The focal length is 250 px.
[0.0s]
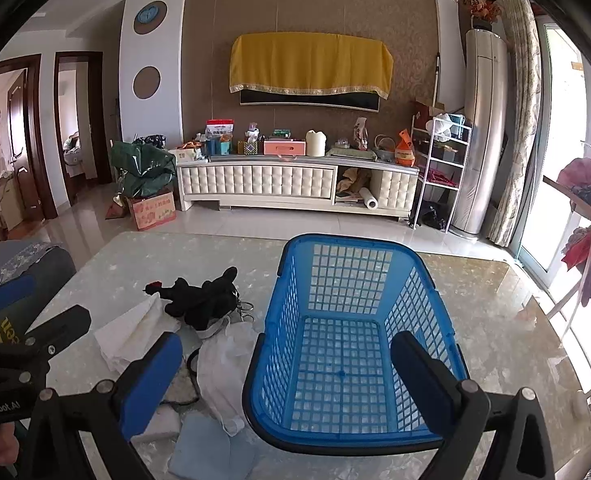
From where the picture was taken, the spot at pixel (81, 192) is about 2.5 m away.
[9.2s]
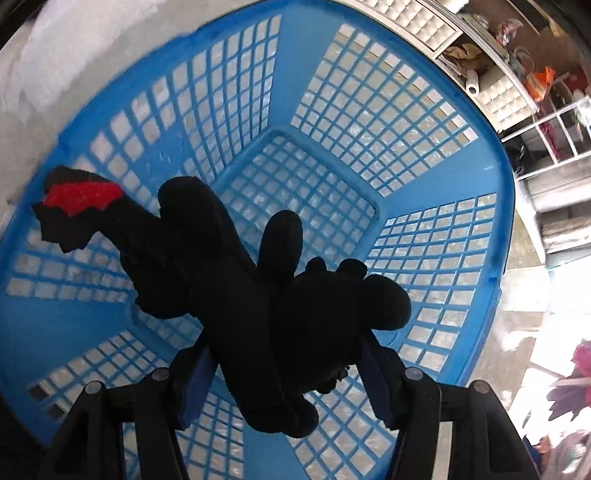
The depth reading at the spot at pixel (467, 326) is 0.1 m.
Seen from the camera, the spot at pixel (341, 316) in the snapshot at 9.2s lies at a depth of 0.1 m.
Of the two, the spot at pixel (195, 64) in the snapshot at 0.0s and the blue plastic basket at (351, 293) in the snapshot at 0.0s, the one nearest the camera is the blue plastic basket at (351, 293) in the snapshot at 0.0s.
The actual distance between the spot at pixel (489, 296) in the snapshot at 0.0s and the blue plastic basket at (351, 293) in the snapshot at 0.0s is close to 0.4 m.
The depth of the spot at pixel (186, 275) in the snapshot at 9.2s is 0.1 m.
